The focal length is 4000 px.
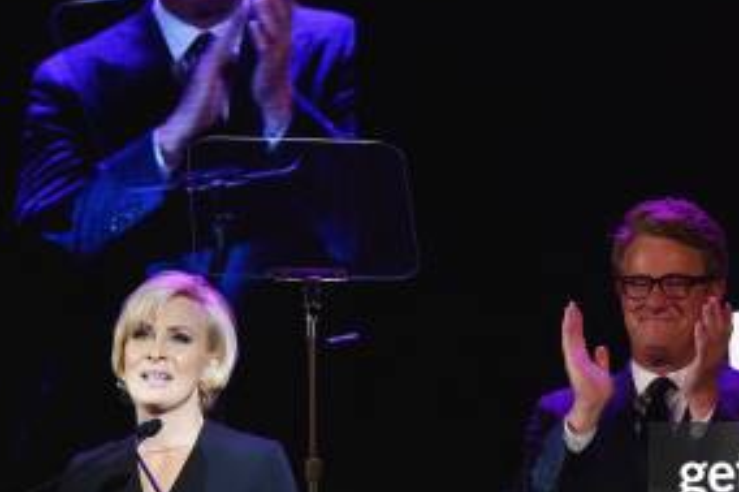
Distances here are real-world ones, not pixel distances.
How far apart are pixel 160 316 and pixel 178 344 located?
0.39ft

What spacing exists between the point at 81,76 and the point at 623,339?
180 cm

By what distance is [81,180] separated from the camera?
11305 mm

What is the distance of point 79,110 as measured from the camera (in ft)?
37.4

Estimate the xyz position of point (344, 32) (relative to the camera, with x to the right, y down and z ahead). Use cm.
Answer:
(-7, -61, 1142)

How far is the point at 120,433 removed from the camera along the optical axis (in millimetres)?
10732

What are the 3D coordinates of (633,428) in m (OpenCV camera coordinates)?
(0.50, 0.35, 7.63)

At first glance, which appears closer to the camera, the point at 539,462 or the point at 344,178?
the point at 539,462

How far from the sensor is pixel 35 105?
11478 millimetres

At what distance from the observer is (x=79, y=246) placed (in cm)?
1121

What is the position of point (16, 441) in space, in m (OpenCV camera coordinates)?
(-0.96, 0.53, 10.99)

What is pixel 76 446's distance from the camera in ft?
35.7

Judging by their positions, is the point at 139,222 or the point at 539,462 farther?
the point at 139,222

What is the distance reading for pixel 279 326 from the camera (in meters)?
11.1

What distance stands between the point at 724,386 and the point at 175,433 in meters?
2.33

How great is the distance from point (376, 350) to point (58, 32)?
135 cm

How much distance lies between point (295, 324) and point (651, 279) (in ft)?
11.6

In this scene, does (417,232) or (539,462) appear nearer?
(539,462)

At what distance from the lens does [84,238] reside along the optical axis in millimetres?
11208

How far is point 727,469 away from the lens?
8947 mm

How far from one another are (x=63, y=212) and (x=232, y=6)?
2.52ft
